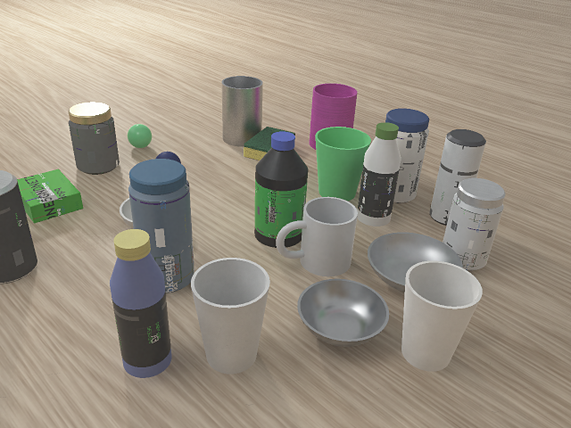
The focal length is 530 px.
Give me the range from the camera to the box at (49, 195).
=> 754 mm
What's the distance between pixel (179, 259) and pixel (202, 229)?
=> 144 mm
What depth does the camera see the cup at (340, 161) at?
=> 782 mm
Compared with pixel (473, 371), is the jar at (474, 221) closer to the camera?
=> no
